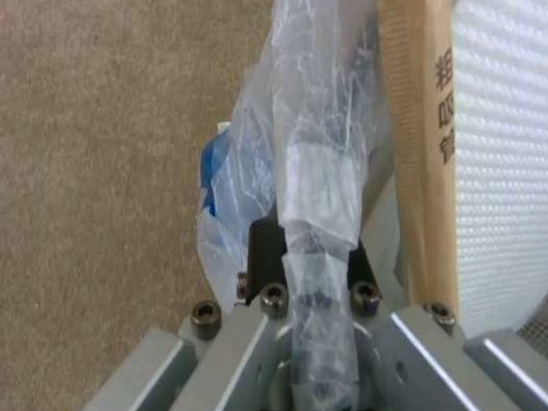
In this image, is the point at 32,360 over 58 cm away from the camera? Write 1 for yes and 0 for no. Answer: 0
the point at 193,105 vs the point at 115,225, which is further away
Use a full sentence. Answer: Of the point at 193,105 and the point at 115,225, the more distant from the viewpoint is the point at 193,105.
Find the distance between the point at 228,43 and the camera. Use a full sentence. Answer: Measured from the camera, the point at 228,43 is 46.5 cm away.
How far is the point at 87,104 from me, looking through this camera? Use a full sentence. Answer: From the lens, the point at 87,104 is about 39.7 cm away.
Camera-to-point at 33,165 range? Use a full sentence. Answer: The point at 33,165 is at a depth of 36.4 cm.
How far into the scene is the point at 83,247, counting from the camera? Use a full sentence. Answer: From the viewpoint of this photo, the point at 83,247 is 35.1 cm away.
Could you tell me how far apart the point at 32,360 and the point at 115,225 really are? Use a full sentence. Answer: The distance of the point at 32,360 from the point at 115,225 is about 12.2 cm.
